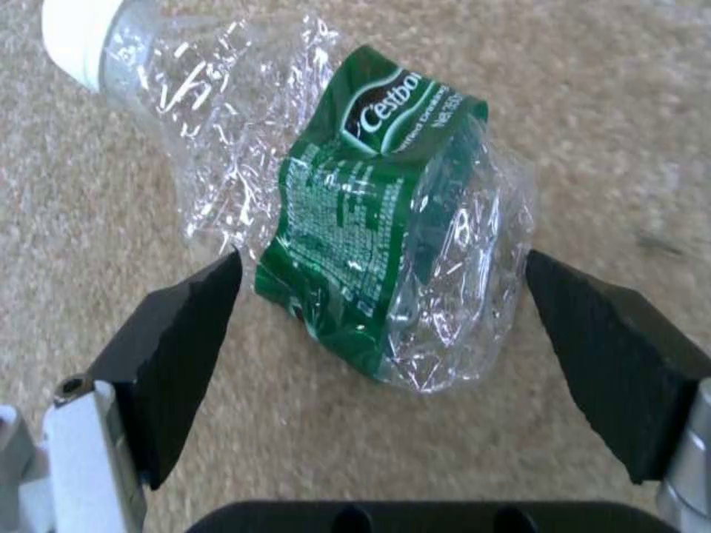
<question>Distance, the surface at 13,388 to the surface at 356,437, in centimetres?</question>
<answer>It's about 15.0 cm.</answer>
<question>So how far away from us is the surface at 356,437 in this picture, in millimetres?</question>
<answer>About 125 mm from the camera.</answer>
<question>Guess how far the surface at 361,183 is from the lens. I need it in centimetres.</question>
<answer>Roughly 10.8 cm from the viewpoint.</answer>
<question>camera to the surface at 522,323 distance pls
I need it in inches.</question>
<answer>Approximately 4.8 in.</answer>
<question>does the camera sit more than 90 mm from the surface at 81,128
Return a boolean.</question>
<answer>true</answer>
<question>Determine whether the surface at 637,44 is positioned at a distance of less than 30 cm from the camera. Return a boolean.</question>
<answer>true</answer>
